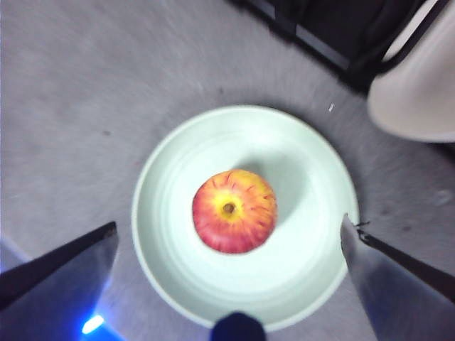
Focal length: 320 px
The plate at (279, 282) is approximately 19 cm in width.
In the comparison between the plate at (279, 282) and the apple at (234, 204), the closer to the camera is the apple.
Side to side, the width of the apple at (234, 204) is about 7 cm.
